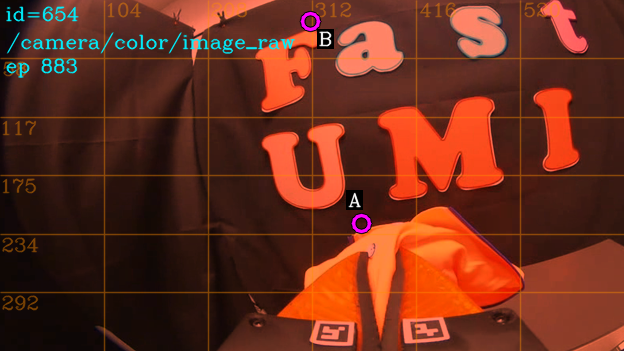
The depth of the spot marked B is 1059 millimetres.
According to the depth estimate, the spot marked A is 951 millimetres from the camera.
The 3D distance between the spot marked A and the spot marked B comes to 1078 millimetres.
